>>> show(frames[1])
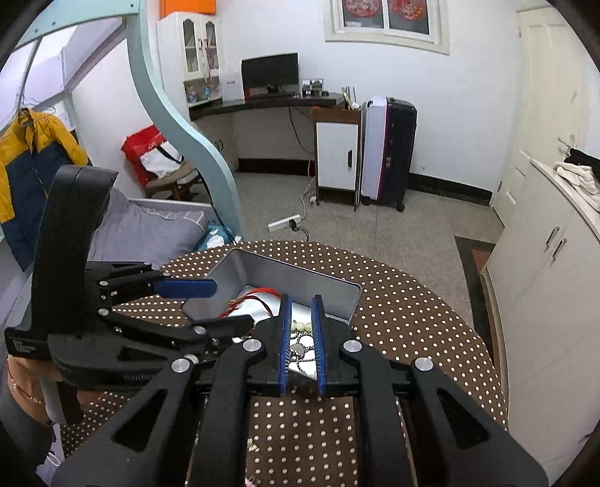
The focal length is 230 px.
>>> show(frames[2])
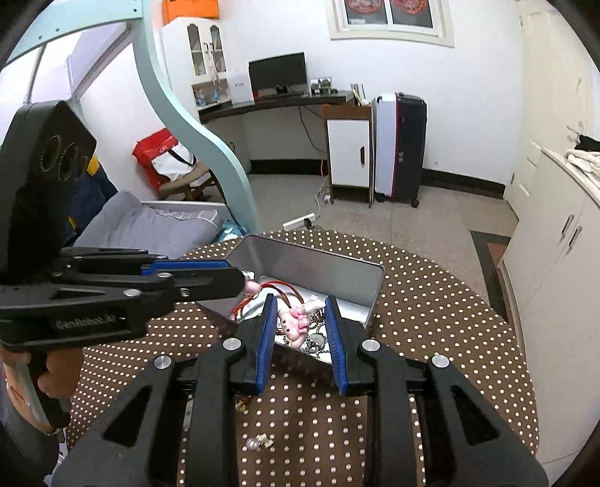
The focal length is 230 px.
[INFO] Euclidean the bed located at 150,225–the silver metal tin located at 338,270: 2.8 ft
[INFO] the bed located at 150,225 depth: 2.6 ft
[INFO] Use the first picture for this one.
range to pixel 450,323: 0.7 ft
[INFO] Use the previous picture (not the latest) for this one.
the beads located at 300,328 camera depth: 0.8 ft
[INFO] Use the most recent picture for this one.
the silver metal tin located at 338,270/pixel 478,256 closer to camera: The silver metal tin located at 338,270
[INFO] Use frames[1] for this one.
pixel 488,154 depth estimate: 4.7 ft
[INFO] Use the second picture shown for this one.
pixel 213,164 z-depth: 2.2 ft
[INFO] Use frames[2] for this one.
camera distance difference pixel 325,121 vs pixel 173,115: 2.2 ft
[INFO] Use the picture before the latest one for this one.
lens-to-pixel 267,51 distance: 4.8 ft
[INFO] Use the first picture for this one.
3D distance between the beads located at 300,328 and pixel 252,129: 7.3 ft
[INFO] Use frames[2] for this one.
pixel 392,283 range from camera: 0.8 ft
